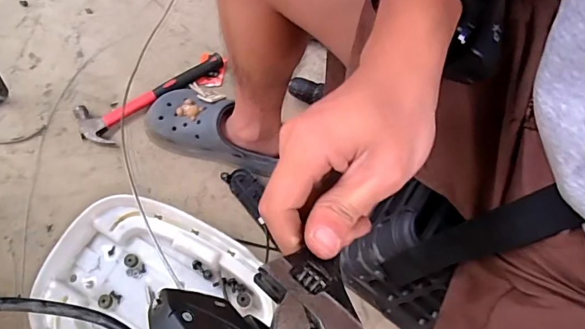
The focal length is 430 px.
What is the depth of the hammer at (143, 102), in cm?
76.5
